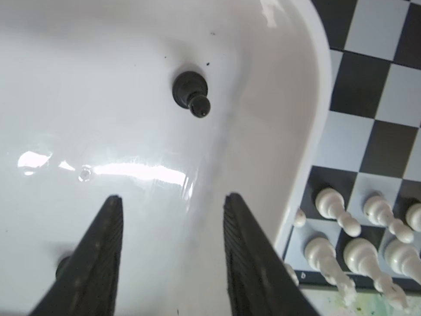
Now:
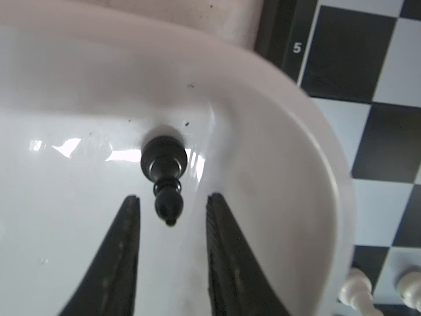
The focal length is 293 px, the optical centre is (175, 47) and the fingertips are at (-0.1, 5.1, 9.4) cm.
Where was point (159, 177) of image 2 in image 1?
[190, 92]
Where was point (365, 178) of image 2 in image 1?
[338, 111]
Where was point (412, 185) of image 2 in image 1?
[373, 120]
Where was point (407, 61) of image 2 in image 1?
[368, 21]
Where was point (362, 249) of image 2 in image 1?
[336, 172]
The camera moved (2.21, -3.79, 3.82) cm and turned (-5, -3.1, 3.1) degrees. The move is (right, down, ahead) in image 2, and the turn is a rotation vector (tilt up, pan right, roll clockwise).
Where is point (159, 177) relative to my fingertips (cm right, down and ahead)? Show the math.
In image 1: (190, 92)
Lens distortion: small
Without the rotation = (190, 92) rotated by (5, 3.1, -3.1) degrees = (207, 65)
Disparity in y = 65 - 177 = -112 px
Pixels from centre = 65 - 47 = 18 px
Depth = (focal length * move down - pixels from centre * move ahead) / disparity = (293 * (-3.79) - 18 * 3.82) / (-112) = (-1110.47 - 68.76) / (-112) = -1179.23 / (-112) = 10.5 cm
Right of the camera ≈ -0.6 cm
Down from the camera ≈ 4.4 cm
From the fingertips = (right, down, depth) - fingertips = (-0.6, 4.4, 10.5) - (-0.1, 5.1, 9.4) = (-0.5, -0.7, 1.1) cm
Between the fingers? maybe
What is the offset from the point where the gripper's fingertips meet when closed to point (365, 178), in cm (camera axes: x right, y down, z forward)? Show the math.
In image 1: (338, 111)
Lens distortion: small
Without the rotation = (338, 111) rotated by (5, 3.1, -3.1) degrees = (360, 77)
Disparity in y = 77 - 178 = -101 px
Pixels from centre = 77 - 47 = 30 px
Depth = (focal length * move down - pixels from centre * move ahead) / disparity = (293 * (-3.79) - 30 * 3.82) / (-101) = (-1110.47 - 114.6) / (-101) = -1225.07 / (-101) = 12.1 cm
Right of the camera ≈ 7.9 cm
Down from the camera ≈ 5.1 cm
From the fingertips = (right, down, depth) - fingertips = (7.9, 5.1, 12.1) - (-0.1, 5.1, 9.4) = (8.0, 0.0, 2.7) cm
Between the fingers? no
